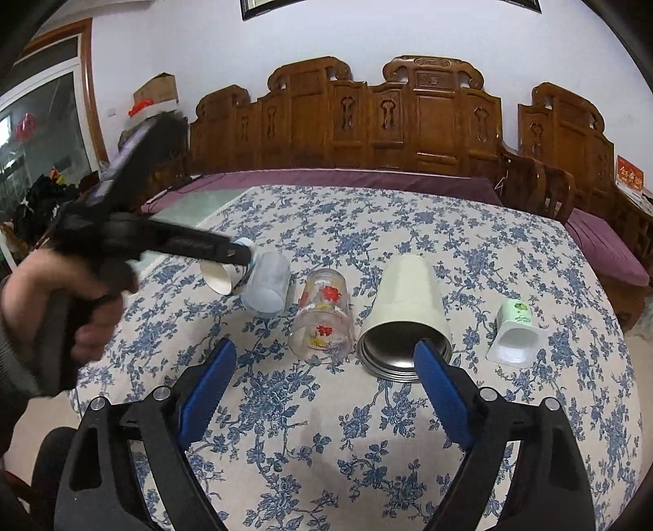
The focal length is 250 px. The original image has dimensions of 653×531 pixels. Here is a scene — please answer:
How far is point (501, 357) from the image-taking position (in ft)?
0.746

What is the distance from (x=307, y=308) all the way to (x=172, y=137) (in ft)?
0.654

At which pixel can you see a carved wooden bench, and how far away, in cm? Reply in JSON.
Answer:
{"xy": [408, 123], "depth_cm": 104.5}

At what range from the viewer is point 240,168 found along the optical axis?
5.025 ft

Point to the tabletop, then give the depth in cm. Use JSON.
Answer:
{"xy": [367, 449], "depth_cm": 18.8}

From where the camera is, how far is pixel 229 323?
1.087 feet

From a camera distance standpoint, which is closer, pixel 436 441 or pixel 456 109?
pixel 436 441

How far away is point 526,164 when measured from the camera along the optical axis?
56.6 cm

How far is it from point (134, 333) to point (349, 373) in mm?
351

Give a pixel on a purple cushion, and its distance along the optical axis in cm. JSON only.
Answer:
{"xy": [347, 180], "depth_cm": 107.2}

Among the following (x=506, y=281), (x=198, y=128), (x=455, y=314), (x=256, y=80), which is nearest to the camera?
(x=455, y=314)

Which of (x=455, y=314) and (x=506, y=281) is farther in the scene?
(x=506, y=281)

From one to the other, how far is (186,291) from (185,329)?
3.74 inches

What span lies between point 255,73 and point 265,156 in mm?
615

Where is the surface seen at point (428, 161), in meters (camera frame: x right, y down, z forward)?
(0.514, -0.568, 1.087)

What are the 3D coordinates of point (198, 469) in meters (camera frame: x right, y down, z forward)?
(-0.127, 0.194, 0.171)

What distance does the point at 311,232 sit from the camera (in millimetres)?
503

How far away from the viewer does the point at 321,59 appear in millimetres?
1013

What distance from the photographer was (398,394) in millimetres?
229

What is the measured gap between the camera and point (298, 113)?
4.054 feet
